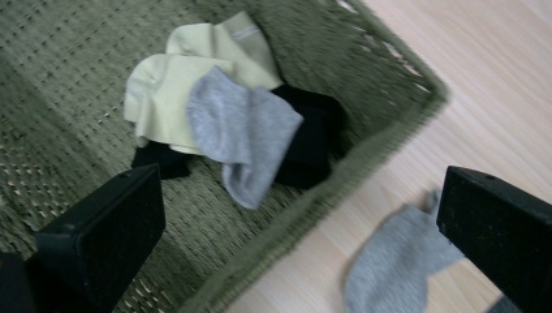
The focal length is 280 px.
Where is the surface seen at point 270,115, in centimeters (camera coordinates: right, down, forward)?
(-0.4, -3.2, 22.6)

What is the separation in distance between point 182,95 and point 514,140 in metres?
0.307

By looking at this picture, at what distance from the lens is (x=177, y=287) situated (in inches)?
10.38

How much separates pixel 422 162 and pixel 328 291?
15.0 cm

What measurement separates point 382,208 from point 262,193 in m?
0.128

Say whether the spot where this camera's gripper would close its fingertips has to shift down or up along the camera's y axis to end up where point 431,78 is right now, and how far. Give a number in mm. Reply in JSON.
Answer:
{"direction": "up", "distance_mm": 47}

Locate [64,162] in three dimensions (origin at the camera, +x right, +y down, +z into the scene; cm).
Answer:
(-20.4, 0.6, 27.2)

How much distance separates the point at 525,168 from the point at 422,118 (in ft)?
0.650

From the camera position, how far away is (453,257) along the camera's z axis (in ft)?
0.857

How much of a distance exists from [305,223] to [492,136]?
0.749 ft

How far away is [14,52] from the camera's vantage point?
280mm

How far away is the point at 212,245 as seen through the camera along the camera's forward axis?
26.4cm

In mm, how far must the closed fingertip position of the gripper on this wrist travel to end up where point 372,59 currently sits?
105

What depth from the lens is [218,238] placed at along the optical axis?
26.4 centimetres

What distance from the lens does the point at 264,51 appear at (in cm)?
26.1

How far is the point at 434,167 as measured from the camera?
266 mm

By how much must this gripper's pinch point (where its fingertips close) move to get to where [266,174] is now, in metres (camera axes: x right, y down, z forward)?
(-0.016, 0.006, 0.094)

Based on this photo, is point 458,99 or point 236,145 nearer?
point 236,145

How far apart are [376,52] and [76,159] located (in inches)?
11.07

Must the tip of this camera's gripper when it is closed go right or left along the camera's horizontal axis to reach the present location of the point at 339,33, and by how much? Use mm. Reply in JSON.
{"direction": "right", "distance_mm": 32}

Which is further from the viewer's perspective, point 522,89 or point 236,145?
point 522,89

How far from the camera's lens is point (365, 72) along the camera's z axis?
0.193 metres

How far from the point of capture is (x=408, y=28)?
0.272 metres

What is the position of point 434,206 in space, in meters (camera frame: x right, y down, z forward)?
(0.148, 0.047, 0.262)
